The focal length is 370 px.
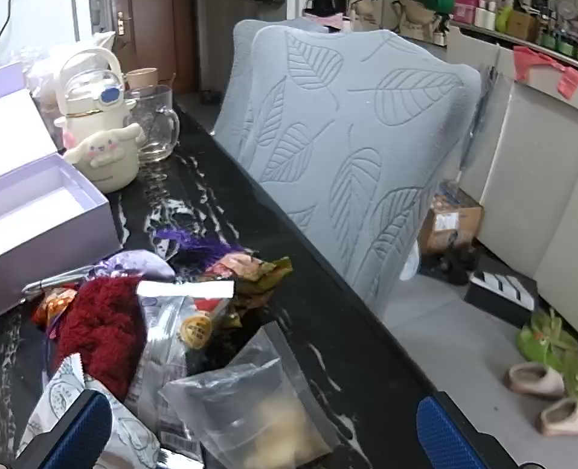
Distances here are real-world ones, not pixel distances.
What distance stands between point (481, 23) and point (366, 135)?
54.34 inches

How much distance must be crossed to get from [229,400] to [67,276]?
0.624 feet

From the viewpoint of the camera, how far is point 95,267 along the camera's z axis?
0.866 ft

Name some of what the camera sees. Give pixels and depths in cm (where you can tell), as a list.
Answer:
- clear zip bag (261, 415)
- white printed snack packet (119, 454): 14.4 cm

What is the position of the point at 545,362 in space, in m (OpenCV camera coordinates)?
(0.942, 0.423, 1.058)

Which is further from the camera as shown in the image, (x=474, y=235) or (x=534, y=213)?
(x=474, y=235)

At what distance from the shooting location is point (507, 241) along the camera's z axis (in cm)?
142.8

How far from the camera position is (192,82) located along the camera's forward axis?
12.616ft

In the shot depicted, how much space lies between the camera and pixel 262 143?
64.5 centimetres

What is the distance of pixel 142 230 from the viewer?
0.39 m

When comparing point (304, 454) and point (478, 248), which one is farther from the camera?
point (478, 248)

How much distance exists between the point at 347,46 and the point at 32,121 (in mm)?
513

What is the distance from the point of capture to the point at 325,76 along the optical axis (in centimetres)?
55.5

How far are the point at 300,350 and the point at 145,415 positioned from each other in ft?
0.41

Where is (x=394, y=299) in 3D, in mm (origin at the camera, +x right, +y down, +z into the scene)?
(406, 243, 1377)

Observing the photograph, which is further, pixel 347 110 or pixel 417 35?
pixel 417 35

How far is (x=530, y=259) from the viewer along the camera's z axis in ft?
4.37

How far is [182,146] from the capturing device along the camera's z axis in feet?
1.96
